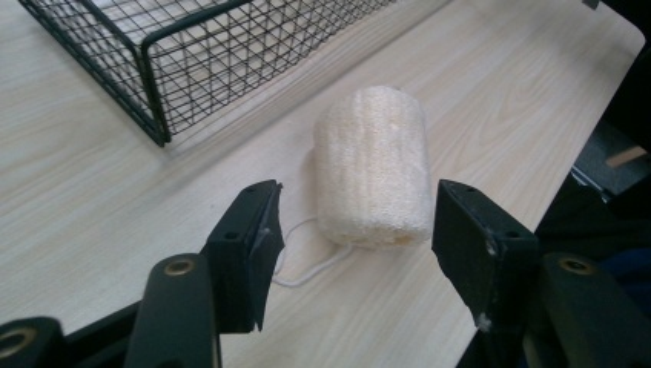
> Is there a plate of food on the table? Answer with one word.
No
> Depth reading at the spot at (515, 69) in millimetres? No need to be exact.
333 millimeters
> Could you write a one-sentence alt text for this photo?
A black gripper reaches toward a cream loofah on a light wood-grain table beside a dark wire basket.
> Give me the range from the camera to the spot at (266, 123). (Unit: millimetres) No need to be exact.
229 millimeters
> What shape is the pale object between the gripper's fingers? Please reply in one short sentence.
It is roughly a cylinder with rounded edges.
> Could you figure out which of the spot at (582, 109) and the loofah at (376, 175) is farther away?
The spot at (582, 109)
> What is the distance between the camera and the spot at (254, 134) in millimetres? No need to be exact.
222 millimeters
